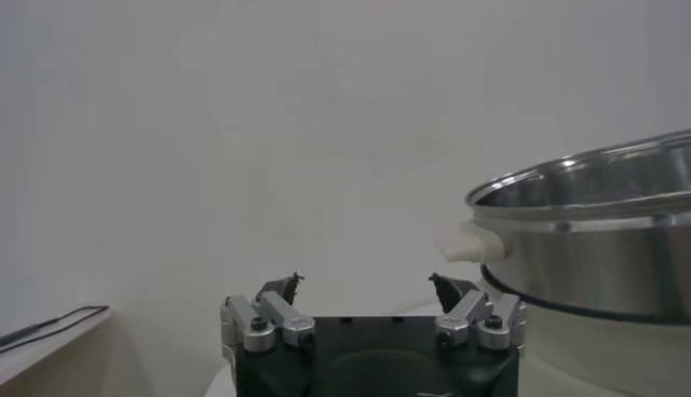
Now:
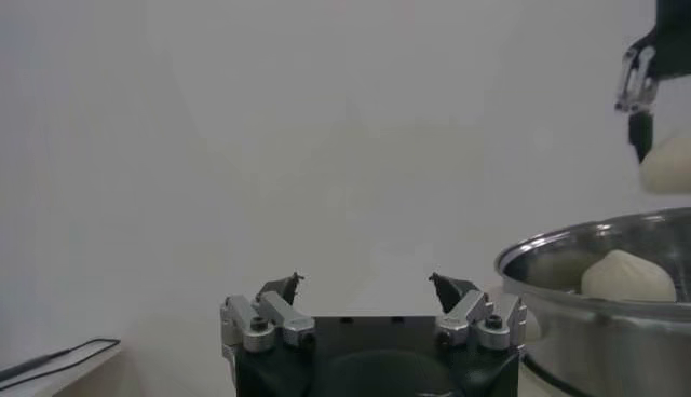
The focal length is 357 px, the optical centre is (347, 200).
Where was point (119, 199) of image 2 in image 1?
[93, 166]
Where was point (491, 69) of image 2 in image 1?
[464, 17]
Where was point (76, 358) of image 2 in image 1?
[63, 325]
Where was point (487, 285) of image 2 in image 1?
[465, 233]
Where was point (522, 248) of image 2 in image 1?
[493, 186]
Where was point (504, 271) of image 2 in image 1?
[474, 205]
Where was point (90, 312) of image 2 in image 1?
[74, 281]
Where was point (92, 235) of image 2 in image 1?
[68, 204]
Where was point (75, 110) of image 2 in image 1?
[35, 74]
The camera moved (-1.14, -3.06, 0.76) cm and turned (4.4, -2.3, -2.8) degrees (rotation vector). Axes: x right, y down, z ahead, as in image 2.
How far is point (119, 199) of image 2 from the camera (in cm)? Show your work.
Same point in image 1: (93, 166)
Lens distortion: small
Corrected for the turn = (93, 166) rotated by (-4.4, 2.3, 2.8) degrees = (117, 182)
Disparity in y = 182 − 199 = -17 px
Pixels from centre = 182 − 200 = -18 px
Depth = (focal length × move down − pixels from centre × move ahead) ÷ disparity = (357 × (-3.06) − (-18) × 0.76) ÷ (-17) = (-1092.42 − (-13.68)) ÷ (-17) = -1078.74 ÷ (-17) = 63.5 cm
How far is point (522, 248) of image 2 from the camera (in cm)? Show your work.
Same point in image 1: (493, 186)
Lens distortion: small
Corrected for the turn = (493, 186) rotated by (-4.4, 2.3, 2.8) degrees = (510, 221)
Disparity in y = 221 − 248 = -27 px
Pixels from centre = 221 − 200 = 21 px
Depth = (focal length × move down − pixels from centre × move ahead) ÷ disparity = (357 × (-3.06) − 21 × 0.76) ÷ (-27) = (-1092.42 − 15.96) ÷ (-27) = -1108.38 ÷ (-27) = 41.1 cm
